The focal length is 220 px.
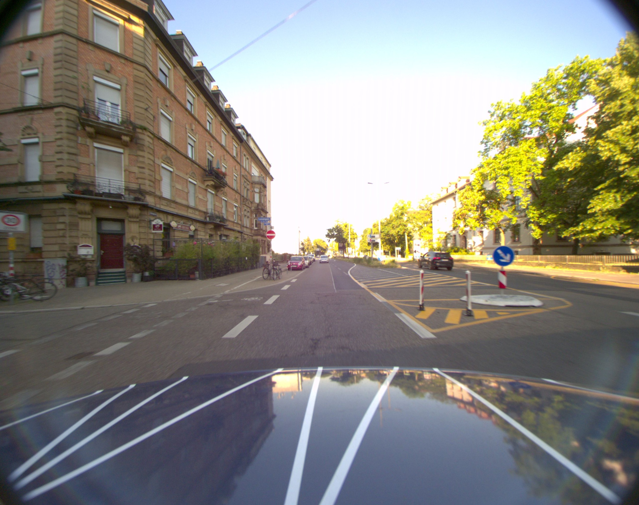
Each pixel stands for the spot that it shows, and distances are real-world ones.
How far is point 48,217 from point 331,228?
56.2 metres

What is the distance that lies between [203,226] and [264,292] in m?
12.2

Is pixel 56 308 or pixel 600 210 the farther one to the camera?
pixel 600 210

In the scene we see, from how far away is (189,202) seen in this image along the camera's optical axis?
17351 millimetres

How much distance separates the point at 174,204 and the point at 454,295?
17519 millimetres

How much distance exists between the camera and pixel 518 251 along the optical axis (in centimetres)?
3036

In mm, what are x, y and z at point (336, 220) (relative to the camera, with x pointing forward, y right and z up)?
(63934, 4540, 9926)

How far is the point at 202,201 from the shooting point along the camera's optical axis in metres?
19.0

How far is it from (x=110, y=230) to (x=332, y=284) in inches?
506

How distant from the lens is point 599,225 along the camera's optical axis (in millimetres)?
15731

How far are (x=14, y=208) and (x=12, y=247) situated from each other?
2.01m

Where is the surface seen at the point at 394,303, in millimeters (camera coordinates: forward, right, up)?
(7934, 2611, -1700)

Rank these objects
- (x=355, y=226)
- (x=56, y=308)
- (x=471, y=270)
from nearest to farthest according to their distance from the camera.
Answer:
1. (x=56, y=308)
2. (x=471, y=270)
3. (x=355, y=226)

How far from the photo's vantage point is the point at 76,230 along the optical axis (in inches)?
443

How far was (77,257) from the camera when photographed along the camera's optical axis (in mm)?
11178

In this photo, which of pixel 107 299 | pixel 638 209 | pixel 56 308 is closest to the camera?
pixel 56 308

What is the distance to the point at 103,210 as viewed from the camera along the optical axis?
1194cm

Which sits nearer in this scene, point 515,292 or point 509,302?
point 509,302

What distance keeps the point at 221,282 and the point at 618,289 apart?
66.7ft

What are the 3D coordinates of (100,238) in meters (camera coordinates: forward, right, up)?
(12.42, -12.18, 0.94)

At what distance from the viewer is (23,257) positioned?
37.5ft

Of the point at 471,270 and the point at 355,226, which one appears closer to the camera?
the point at 471,270

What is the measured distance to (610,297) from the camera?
868cm
